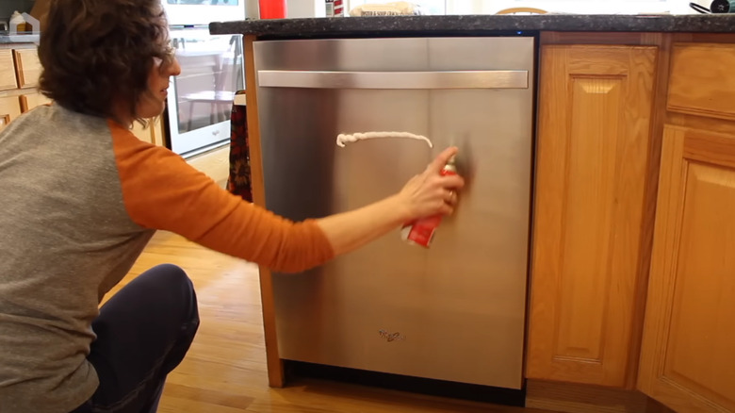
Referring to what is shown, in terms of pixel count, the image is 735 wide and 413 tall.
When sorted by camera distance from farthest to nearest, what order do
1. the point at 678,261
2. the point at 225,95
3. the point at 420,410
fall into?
1. the point at 225,95
2. the point at 420,410
3. the point at 678,261

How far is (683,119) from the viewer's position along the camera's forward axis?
1.27 metres

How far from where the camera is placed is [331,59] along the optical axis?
143cm

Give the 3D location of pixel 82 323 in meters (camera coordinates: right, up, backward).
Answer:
(-0.40, -0.16, -0.97)

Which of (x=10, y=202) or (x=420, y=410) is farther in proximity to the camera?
(x=420, y=410)

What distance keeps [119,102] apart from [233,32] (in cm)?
62

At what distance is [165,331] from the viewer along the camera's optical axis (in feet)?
3.87

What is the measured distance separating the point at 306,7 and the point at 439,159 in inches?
52.9

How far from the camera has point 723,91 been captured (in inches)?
47.3

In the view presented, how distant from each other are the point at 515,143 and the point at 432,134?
0.16 m

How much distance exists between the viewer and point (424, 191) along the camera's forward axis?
3.34 ft

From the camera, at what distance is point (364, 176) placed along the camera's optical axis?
1.47 meters

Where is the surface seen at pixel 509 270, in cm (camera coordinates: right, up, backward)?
(29, -13, -144)

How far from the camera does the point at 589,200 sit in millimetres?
1376

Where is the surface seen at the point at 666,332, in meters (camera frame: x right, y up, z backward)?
(0.59, -0.25, -1.37)

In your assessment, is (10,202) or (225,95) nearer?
(10,202)

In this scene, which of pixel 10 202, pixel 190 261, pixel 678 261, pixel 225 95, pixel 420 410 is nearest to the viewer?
pixel 10 202

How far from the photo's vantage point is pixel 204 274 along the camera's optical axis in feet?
8.00

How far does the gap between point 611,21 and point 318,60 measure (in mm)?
577

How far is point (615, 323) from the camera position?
1435mm

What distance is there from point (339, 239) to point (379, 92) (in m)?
0.51

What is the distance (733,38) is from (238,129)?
1.13 metres

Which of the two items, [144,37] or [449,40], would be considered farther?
[449,40]
